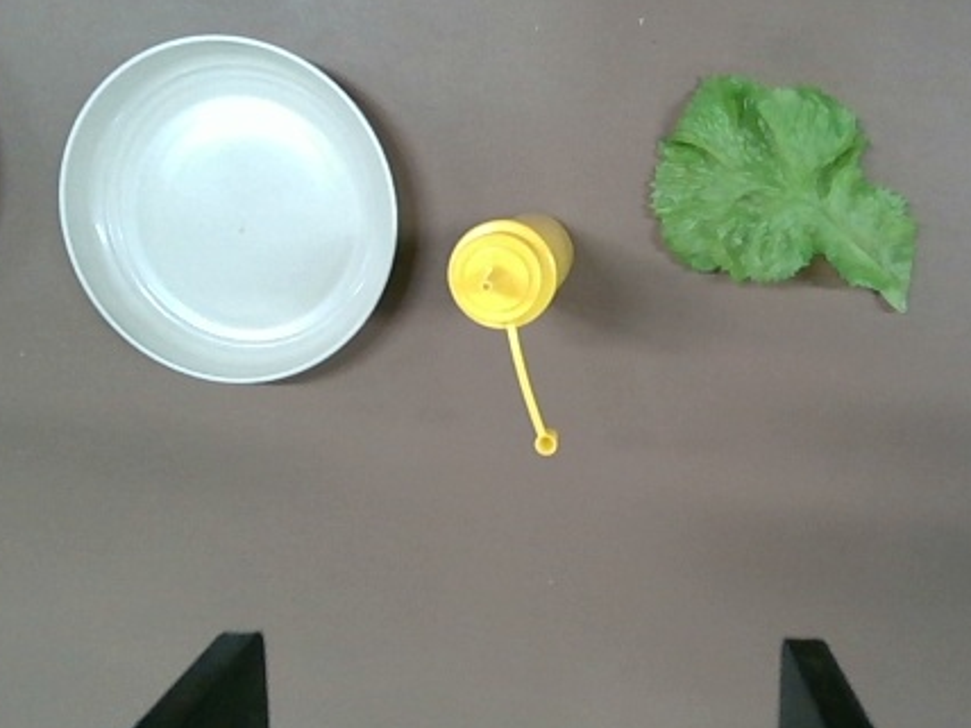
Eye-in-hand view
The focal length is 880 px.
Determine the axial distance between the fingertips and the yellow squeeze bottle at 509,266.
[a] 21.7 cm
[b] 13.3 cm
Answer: a
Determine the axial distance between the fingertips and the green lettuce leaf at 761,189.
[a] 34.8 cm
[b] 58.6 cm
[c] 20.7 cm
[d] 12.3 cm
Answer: a
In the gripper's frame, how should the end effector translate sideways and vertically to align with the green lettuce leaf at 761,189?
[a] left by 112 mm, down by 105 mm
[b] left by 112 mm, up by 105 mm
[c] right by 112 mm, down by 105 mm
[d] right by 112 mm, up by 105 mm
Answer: d
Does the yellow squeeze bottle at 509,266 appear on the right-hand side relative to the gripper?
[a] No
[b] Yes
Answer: a
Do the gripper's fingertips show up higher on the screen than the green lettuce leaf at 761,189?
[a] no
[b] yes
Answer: a
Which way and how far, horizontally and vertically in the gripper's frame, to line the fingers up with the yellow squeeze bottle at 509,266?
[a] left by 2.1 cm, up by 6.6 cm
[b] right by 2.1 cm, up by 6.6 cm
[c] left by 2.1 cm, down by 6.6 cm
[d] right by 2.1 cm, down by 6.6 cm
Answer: a
